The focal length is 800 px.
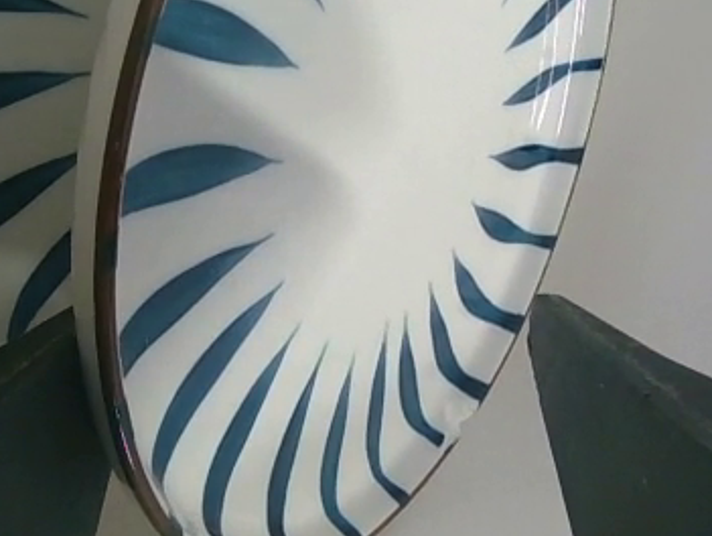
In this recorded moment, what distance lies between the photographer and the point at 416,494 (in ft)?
0.81

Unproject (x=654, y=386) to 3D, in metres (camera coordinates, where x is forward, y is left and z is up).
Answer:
(0.099, -0.037, -0.014)

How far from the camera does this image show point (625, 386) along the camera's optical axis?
0.10 m

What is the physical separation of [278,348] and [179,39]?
7.2cm

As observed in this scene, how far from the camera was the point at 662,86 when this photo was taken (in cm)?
29.6

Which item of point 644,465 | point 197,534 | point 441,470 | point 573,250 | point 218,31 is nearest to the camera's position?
point 644,465

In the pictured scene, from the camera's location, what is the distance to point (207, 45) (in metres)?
0.12

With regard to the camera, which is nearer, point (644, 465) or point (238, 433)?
point (644, 465)

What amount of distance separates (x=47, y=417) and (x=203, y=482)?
5.1cm

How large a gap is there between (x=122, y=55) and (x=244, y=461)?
0.10 m

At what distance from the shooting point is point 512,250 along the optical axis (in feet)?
0.82

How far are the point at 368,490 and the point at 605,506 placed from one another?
112 millimetres

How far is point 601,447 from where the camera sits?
114 millimetres

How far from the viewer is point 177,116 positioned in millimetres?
118

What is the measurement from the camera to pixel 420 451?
237 mm

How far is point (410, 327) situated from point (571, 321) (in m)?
0.09

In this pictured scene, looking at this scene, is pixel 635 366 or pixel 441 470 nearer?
pixel 635 366

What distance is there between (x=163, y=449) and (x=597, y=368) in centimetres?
7.4

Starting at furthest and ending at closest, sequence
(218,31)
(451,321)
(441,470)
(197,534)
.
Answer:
1. (441,470)
2. (451,321)
3. (197,534)
4. (218,31)

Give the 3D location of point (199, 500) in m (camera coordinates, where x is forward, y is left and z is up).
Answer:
(0.153, 0.030, -0.044)

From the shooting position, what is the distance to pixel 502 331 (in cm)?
26.0

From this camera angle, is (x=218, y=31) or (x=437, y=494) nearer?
(x=218, y=31)

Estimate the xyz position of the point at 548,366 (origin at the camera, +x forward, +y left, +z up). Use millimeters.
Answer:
(141, -34, -17)
